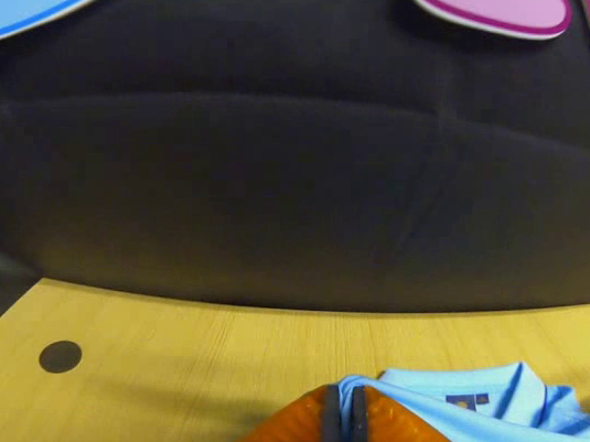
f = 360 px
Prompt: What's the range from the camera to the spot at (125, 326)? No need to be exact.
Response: 34 cm

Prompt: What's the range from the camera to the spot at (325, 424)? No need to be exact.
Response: 10 cm

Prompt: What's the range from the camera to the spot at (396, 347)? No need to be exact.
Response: 32 cm

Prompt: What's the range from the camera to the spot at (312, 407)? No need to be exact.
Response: 11 cm

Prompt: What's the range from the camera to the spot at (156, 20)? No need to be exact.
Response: 18 cm

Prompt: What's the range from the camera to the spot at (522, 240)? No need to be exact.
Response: 27 cm

